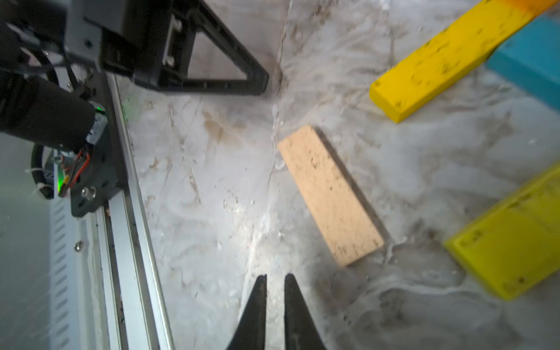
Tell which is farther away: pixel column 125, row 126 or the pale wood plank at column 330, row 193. pixel column 125, row 126
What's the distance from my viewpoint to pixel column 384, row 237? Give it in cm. 12
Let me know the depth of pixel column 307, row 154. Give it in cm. 14
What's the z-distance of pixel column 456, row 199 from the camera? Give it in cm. 12
